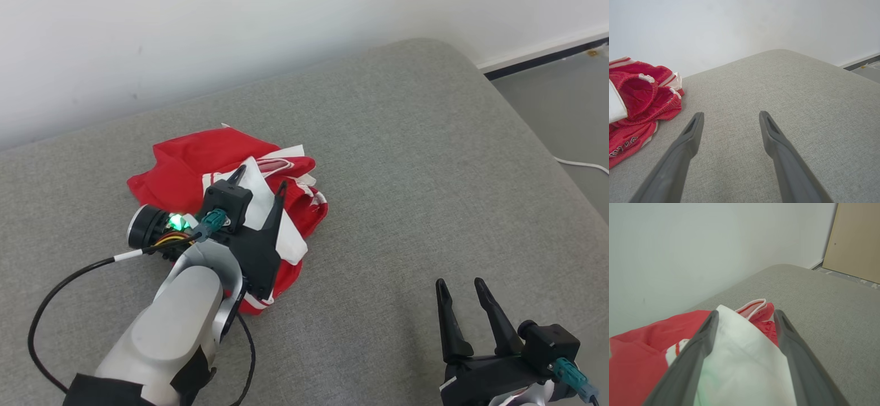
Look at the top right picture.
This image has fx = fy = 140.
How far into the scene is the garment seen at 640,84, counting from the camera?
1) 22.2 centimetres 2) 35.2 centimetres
1)
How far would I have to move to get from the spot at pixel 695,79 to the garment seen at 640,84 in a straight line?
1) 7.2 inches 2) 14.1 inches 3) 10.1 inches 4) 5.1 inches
1)
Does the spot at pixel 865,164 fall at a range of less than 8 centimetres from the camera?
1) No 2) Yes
1)
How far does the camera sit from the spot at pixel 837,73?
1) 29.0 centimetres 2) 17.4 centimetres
1)
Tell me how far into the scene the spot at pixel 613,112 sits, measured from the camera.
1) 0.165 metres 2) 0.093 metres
1)
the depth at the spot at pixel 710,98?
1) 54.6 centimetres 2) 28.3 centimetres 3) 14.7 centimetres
2)
